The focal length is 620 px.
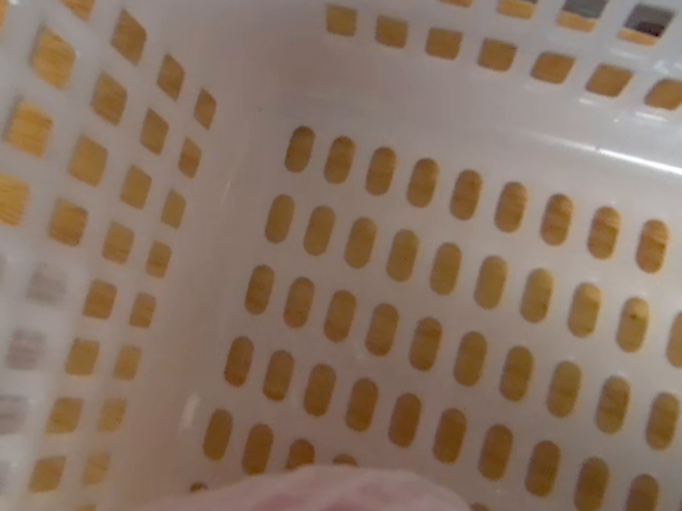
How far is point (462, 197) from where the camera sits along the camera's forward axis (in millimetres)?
138

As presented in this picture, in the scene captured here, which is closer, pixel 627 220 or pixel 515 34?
pixel 515 34

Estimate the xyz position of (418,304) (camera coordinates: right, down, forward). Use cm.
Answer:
(1.5, 1.0, 13.6)

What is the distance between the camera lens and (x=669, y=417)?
0.444ft

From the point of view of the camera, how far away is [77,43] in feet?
0.298

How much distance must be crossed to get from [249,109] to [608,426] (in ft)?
0.311

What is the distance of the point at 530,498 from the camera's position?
133 millimetres

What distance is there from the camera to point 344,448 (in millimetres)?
133

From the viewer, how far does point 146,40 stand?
105mm

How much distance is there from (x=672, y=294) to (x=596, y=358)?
0.062 ft

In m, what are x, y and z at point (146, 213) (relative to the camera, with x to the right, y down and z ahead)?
(-0.039, -0.008, 0.119)

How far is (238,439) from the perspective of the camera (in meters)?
0.133

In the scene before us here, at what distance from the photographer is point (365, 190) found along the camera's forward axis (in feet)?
0.453

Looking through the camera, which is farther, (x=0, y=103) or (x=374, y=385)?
(x=374, y=385)

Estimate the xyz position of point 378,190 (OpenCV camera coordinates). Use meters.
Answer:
(0.007, -0.013, 0.138)

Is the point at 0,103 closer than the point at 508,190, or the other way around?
the point at 0,103

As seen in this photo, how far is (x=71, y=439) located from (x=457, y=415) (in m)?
0.078

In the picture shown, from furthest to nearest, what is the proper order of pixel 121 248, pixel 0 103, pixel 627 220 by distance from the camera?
pixel 627 220 → pixel 121 248 → pixel 0 103

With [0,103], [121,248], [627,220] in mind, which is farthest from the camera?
[627,220]

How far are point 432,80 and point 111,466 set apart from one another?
0.099m

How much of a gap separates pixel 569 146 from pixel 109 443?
0.109m

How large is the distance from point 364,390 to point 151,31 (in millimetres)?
79

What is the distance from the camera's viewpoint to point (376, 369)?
13.5 centimetres
